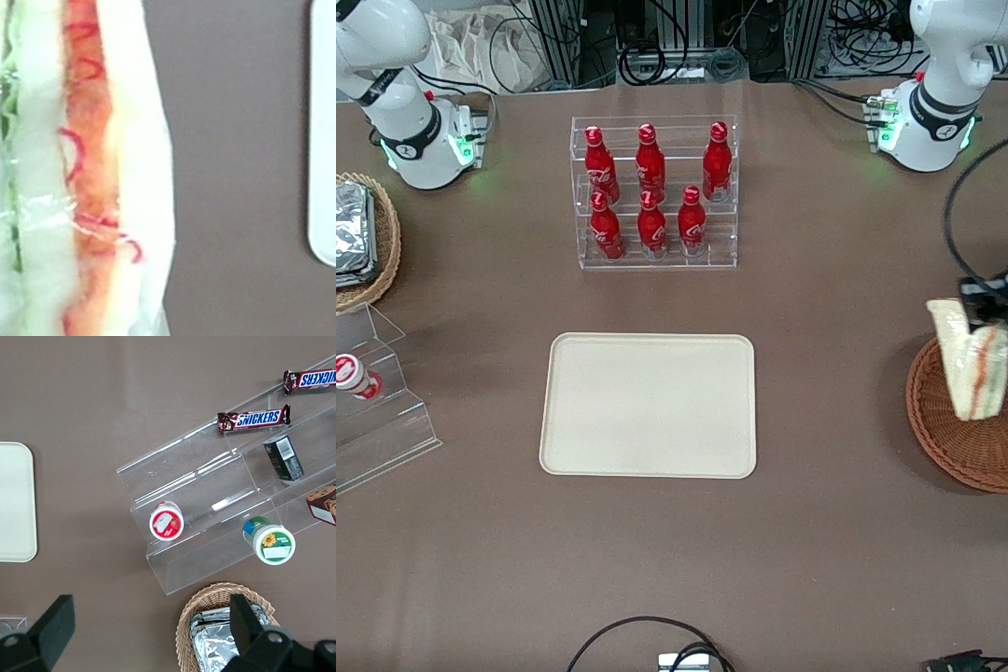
(1) Of point (x=135, y=214) and point (x=248, y=92), which is a longer way from the camera?
Solution: point (x=248, y=92)
(2) Of the two, point (x=101, y=9) and point (x=187, y=121), which is closest to the camera?
Solution: point (x=101, y=9)
(3) So how much further back is point (x=190, y=277) than point (x=140, y=184), then?
Solution: about 483 mm
(4) For the log: distance between point (x=101, y=9) and point (x=187, y=121)?
Solution: about 437 mm
(5) Find the real distance, not the image one, between point (x=190, y=277) and point (x=243, y=258).
Solution: about 52 mm
(6) If I'm looking through this camera, how far away is point (x=243, y=258)?
Solution: about 620 mm
(7) Find the distance between point (x=135, y=214) and point (x=248, y=92).
Solution: about 465 mm
